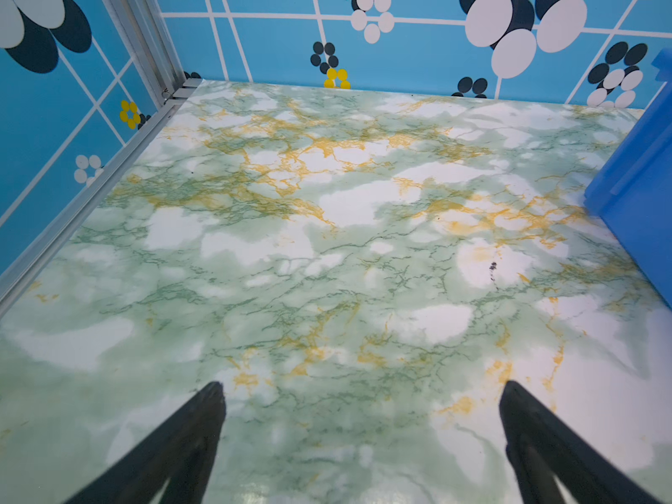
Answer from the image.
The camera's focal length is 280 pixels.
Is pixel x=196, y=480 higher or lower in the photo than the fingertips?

lower

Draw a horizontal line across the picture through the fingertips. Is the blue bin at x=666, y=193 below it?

no

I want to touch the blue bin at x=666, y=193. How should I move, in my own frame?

218 mm right, then 26 mm up, then 125 mm forward

